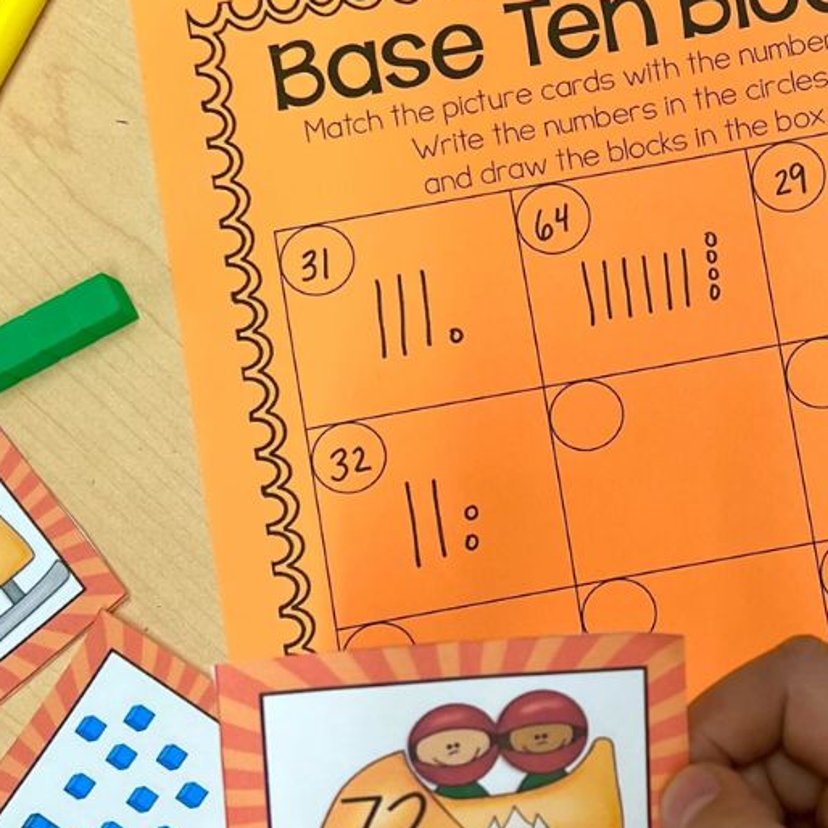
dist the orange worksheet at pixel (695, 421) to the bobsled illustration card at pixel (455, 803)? 9.7cm
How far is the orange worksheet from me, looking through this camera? 48.1cm
